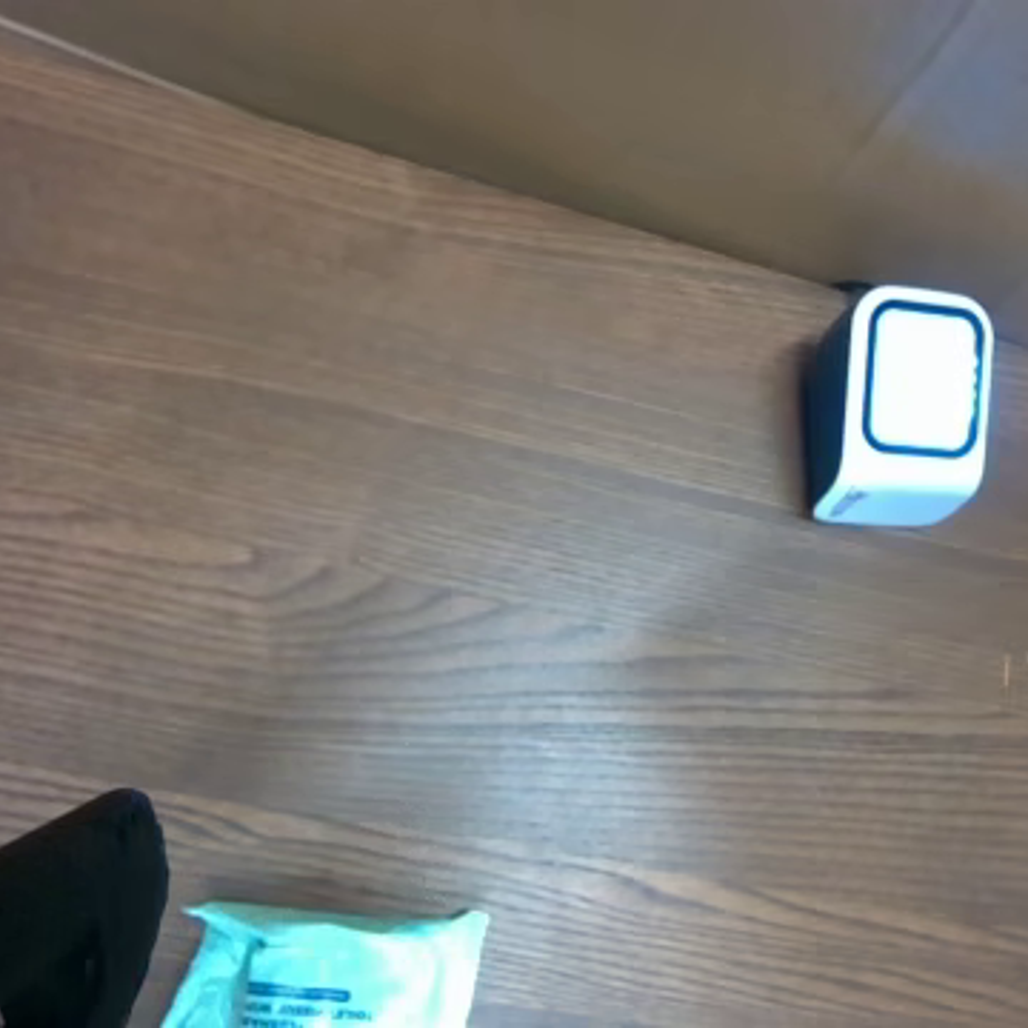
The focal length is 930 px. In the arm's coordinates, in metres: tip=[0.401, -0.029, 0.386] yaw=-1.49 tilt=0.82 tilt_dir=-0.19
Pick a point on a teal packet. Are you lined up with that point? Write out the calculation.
Teal packet: at (295, 969)
Where the gripper would land if it went straight down: (411, 827)
Offset right in the picture ≈ -0.046 m
Offset up in the picture ≈ -0.060 m
Picture right, in the arm's axes = (cos(yaw), sin(yaw)) = (cos(-1.49), sin(-1.49)) = (0.081, -0.997)
Picture up, in the arm's axes = (-sin(yaw), cos(yaw)) = (0.997, 0.081)
Move = offset right × picture right + offset up × picture up = -0.046 × (0.081, -0.997) + (-0.060) × (0.997, 0.081) = (-0.064, 0.041) m
Target = tip + move = (0.401, -0.029) + (-0.064, 0.041) = (0.337, 0.012) m
Distance to move = √((-0.064)² + 0.041²) = 0.076 m
Lined up (within 0.02 m)? 0.076 ≥ 0.02, so no
